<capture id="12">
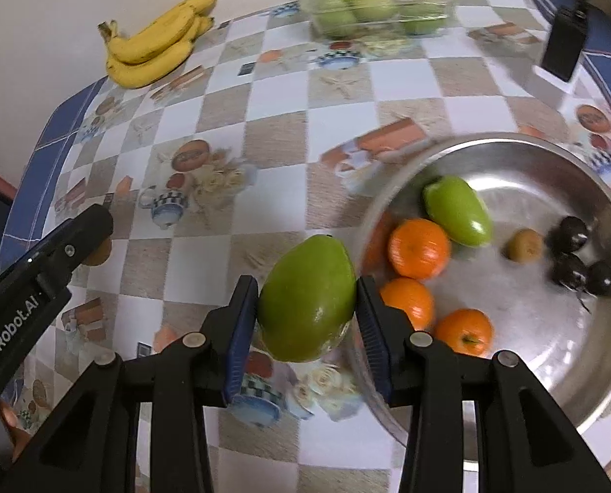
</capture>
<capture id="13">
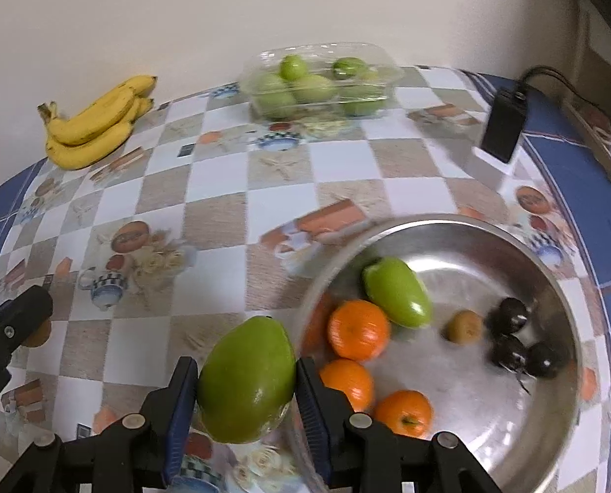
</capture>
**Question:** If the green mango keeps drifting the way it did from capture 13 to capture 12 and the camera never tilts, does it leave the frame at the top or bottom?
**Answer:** top

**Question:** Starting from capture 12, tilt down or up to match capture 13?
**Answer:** up

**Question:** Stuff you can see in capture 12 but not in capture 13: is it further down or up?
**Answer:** down

